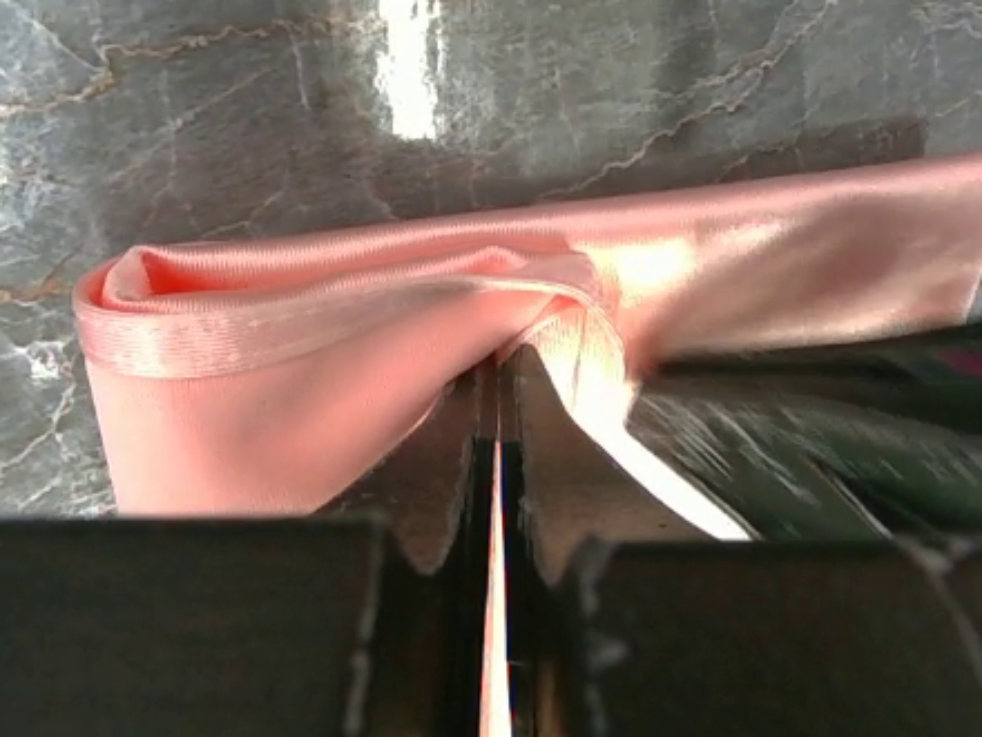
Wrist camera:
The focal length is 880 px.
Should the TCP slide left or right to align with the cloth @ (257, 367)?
Left.
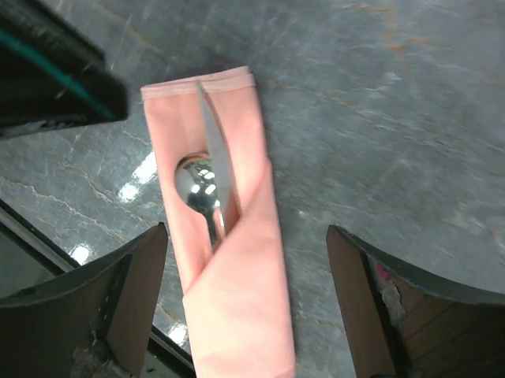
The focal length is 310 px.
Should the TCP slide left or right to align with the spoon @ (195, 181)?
Left.
